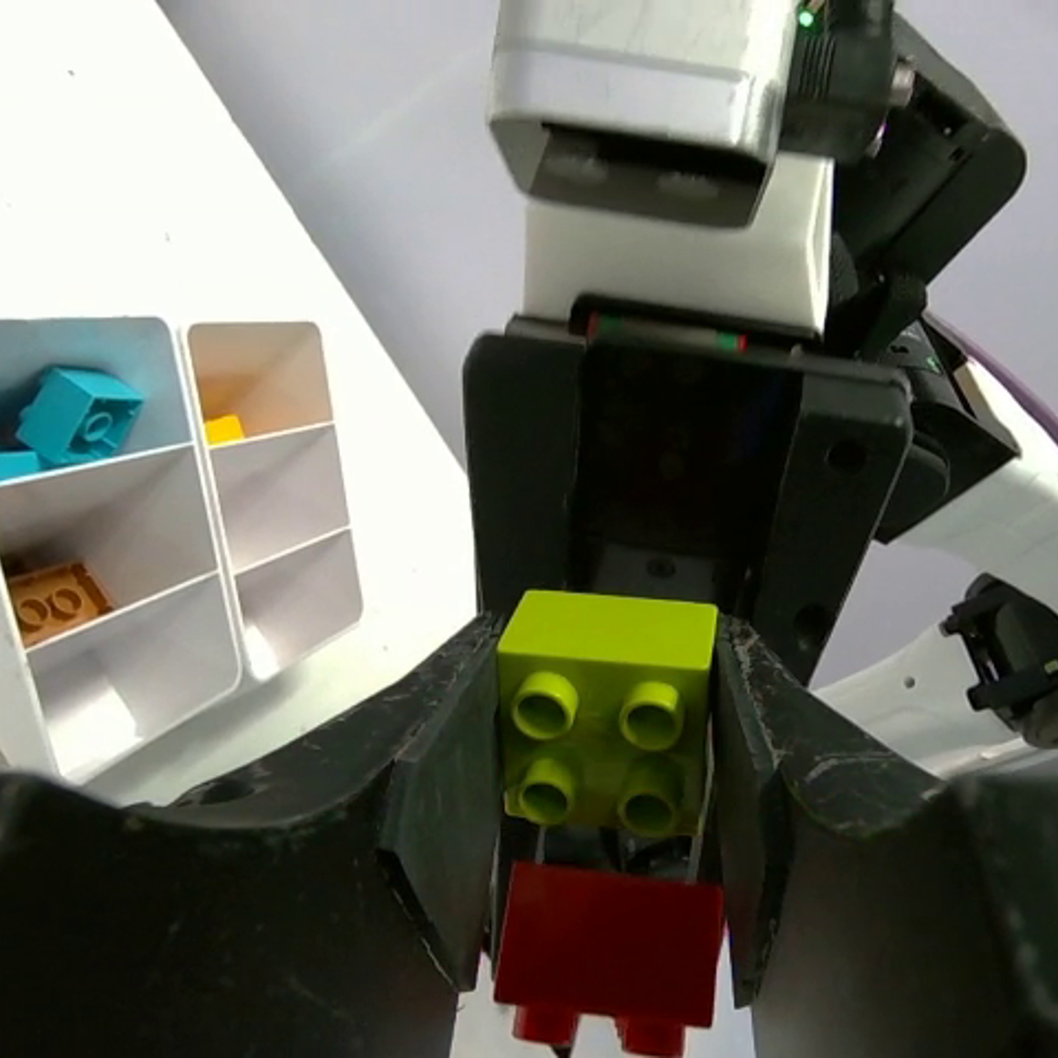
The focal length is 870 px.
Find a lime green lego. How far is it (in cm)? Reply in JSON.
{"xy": [602, 673], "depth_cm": 12.5}
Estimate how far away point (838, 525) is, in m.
0.161
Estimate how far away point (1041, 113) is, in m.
0.628
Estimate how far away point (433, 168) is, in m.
0.745
